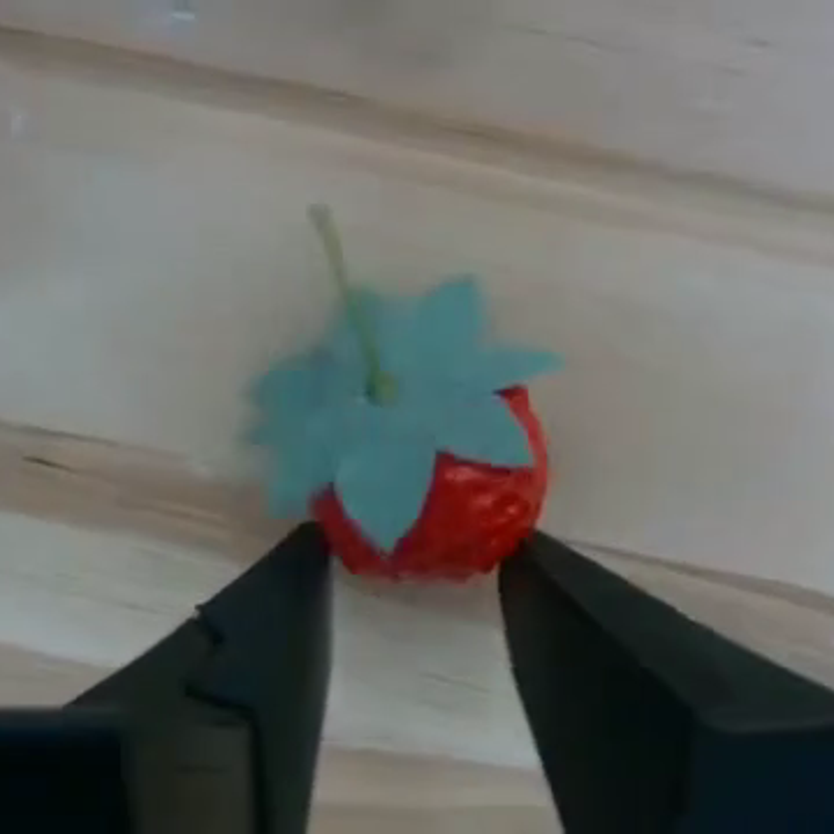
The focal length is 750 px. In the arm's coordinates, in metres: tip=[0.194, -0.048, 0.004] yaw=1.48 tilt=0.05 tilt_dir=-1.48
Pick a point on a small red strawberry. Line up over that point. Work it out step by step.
Small red strawberry: pixel (434, 492)
Spot straight below the gripper: (418, 555)
Error right in the image ≈ 0.002 m
Error up in the image ≈ 0.013 m
Image right, in the arm's axes = (cos(yaw), sin(yaw)) = (cos(1.48), sin(1.48)) = (0.091, 0.996)
Image up, in the arm's axes = (-sin(yaw), cos(yaw)) = (-0.996, 0.091)
Move = error right × image right + error up × image up = 0.002 × (0.091, 0.996) + 0.013 × (-0.996, 0.091) = (-0.013, 0.003) m
New position = tip + move = (0.194, -0.048) + (-0.013, 0.003) = (0.181, -0.045) m
Length of the move = √((-0.013)² + 0.003²) = 0.013 m
Lined up before the move (within 0.02 m)? 0.013 < 0.02, so yes
